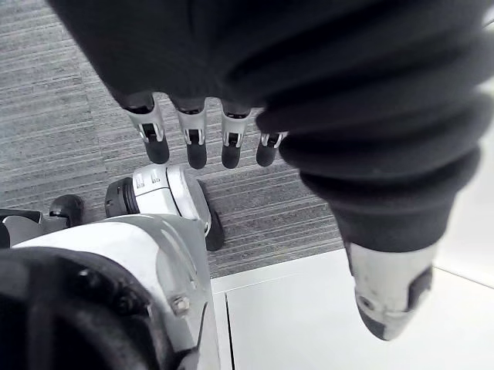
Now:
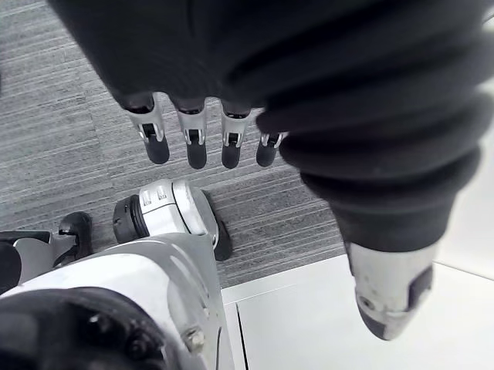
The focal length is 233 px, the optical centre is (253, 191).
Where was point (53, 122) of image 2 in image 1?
[47, 102]
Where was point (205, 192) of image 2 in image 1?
[200, 182]
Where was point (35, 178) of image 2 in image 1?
[27, 158]
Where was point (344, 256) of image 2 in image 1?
[335, 253]
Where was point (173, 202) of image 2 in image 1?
[166, 186]
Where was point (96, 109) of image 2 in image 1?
[92, 90]
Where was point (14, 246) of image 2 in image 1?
[3, 222]
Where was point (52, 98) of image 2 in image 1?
[47, 76]
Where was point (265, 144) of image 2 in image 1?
on the gripper
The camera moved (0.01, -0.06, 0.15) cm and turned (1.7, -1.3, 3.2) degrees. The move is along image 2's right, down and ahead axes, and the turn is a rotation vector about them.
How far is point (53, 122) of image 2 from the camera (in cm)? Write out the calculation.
Same point in image 1: (47, 102)
Lens distortion: small
Without the rotation = (47, 102) rotated by (-1.7, 1.3, -3.2) degrees = (54, 123)
Shift in x = 54 - 53 = 1 px, too small to triangulate
Estimated depth ≈ 53.2 cm
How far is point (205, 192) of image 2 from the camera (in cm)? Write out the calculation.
Same point in image 1: (200, 182)
Lens distortion: small
Without the rotation = (200, 182) rotated by (-1.7, 1.3, -3.2) degrees = (205, 192)
Shift in x = 205 - 205 = 0 px, too small to triangulate
Estimated depth ≈ 56.2 cm
